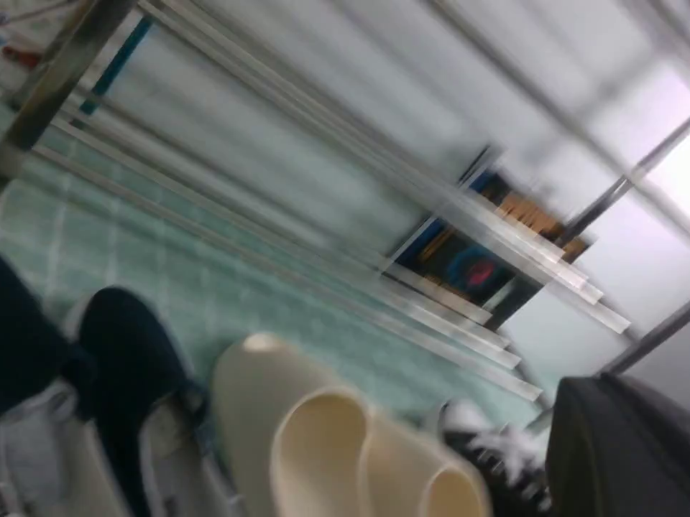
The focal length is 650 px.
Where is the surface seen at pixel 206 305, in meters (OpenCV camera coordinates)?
(-0.131, 0.045, 0.615)

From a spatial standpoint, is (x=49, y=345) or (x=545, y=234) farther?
(x=545, y=234)

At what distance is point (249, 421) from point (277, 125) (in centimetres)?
38.1

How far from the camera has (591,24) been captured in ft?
2.467

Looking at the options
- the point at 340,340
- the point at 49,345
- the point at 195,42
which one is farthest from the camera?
the point at 340,340

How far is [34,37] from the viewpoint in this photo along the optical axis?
61.9cm

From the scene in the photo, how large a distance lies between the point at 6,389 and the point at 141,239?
0.314 m

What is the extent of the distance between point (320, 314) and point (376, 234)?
0.523 feet

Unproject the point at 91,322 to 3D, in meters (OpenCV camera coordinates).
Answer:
(-0.175, 0.045, 0.450)

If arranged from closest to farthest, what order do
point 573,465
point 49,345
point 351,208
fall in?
point 573,465 → point 49,345 → point 351,208

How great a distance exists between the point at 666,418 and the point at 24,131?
0.496 m

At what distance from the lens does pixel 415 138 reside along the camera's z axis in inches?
30.80

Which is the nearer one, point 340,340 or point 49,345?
point 49,345

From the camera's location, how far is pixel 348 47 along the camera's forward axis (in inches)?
27.80

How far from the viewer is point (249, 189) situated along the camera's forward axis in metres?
0.787

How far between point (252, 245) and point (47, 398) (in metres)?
0.450

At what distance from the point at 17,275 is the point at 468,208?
1.646ft

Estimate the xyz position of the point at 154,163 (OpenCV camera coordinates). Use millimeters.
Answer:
(-208, -104, 711)

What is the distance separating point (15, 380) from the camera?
1.076 ft

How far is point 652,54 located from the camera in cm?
78.8

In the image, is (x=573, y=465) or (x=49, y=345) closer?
(x=573, y=465)

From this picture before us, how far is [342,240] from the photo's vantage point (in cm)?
84.4

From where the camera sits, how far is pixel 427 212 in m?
0.853
